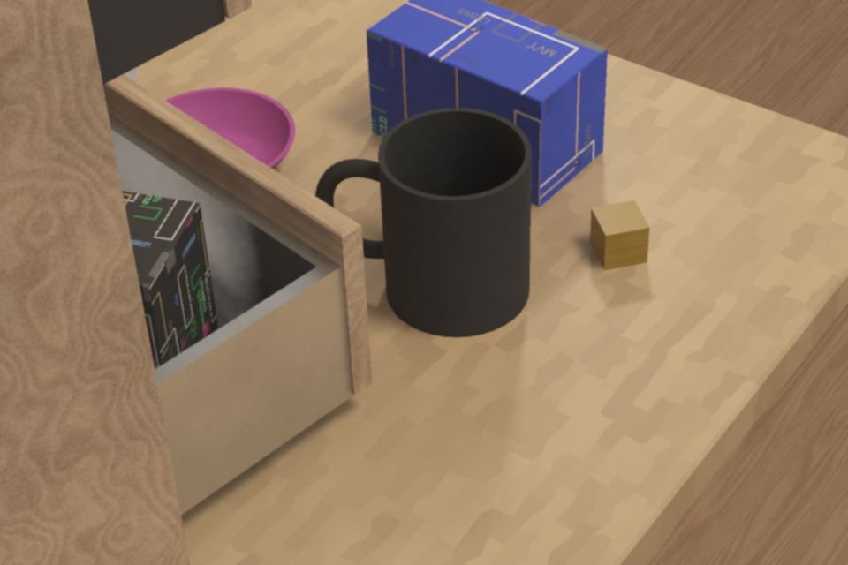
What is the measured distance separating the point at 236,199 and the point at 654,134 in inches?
11.98

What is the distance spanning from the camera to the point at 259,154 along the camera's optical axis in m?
1.04

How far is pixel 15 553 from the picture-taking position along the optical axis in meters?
0.70

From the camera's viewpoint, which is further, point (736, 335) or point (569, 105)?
point (569, 105)

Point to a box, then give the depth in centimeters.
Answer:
(493, 79), 96.7 centimeters

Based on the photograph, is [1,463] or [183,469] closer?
[1,463]

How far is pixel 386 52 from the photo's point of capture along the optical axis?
100.8cm

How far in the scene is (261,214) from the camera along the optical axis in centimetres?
84.2

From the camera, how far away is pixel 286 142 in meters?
1.02

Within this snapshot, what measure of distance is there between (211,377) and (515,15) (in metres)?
0.34

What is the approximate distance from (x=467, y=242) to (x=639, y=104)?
24.0 cm

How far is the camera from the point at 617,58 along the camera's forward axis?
3.638 feet

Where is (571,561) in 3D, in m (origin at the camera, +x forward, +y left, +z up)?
(0.803, -0.067, -0.128)

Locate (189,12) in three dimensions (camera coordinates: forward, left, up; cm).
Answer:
(66.8, 8.9, 10.3)

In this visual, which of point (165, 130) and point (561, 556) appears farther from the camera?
point (165, 130)

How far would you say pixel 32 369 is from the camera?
0.66m

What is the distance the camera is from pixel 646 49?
277.6 cm

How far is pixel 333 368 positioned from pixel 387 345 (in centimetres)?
7.6
